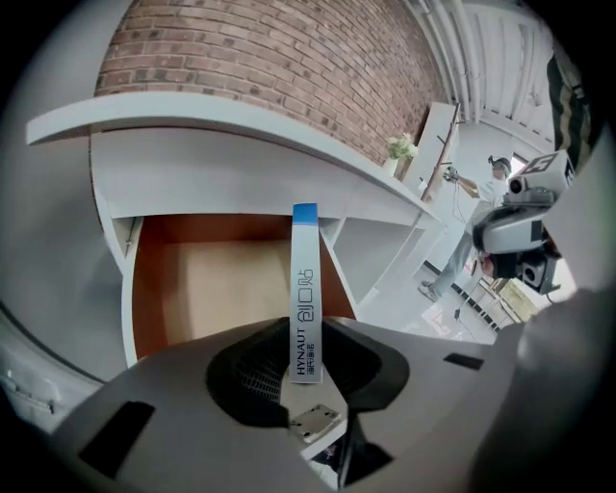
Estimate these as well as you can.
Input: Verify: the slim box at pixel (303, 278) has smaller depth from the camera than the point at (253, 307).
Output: Yes
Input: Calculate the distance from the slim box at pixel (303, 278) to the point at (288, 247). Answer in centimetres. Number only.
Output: 24.0
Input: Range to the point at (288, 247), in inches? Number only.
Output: 13.3
